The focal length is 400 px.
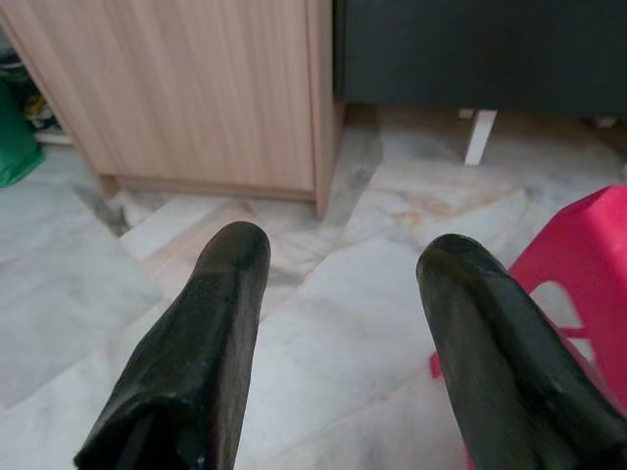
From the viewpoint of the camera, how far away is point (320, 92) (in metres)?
0.719

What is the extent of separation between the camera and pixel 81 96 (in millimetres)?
780

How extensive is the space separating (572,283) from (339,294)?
0.503 meters

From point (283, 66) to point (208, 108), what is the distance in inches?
7.12

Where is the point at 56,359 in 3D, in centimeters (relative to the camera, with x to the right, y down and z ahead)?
(-49.0, 22.8, 73.1)

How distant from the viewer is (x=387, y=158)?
3.584ft

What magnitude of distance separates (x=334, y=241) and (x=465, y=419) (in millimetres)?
818

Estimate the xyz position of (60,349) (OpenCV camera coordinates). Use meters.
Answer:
(-0.492, 0.212, 0.747)

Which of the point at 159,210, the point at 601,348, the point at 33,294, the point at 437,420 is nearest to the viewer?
the point at 601,348

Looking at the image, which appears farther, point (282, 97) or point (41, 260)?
point (41, 260)

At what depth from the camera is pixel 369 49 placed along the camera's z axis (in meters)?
0.791

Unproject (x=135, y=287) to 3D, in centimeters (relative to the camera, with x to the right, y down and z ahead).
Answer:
(-38.5, 10.5, 82.7)

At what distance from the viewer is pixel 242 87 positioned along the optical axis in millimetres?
711

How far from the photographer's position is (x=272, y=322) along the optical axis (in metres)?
0.766

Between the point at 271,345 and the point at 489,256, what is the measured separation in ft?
2.257

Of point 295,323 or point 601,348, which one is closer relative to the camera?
point 601,348

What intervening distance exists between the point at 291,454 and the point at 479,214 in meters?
0.666

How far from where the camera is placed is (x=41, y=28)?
0.685 metres

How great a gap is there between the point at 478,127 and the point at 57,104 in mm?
947

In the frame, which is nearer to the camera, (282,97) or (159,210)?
(282,97)

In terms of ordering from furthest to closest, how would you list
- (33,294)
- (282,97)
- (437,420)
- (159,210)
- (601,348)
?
(159,210)
(33,294)
(282,97)
(437,420)
(601,348)

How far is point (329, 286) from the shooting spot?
81.9cm

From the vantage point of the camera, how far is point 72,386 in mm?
697
